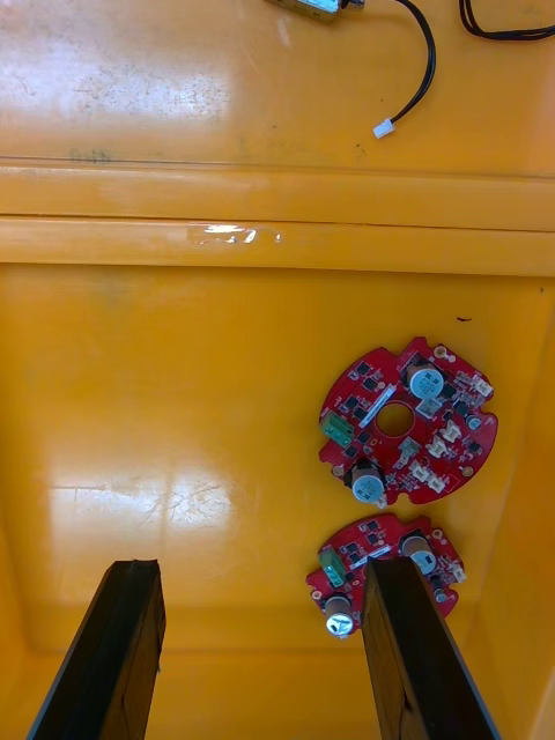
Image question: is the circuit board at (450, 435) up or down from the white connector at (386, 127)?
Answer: down
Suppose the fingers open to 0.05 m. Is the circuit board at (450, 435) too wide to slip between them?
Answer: yep
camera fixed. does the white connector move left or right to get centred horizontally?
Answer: left
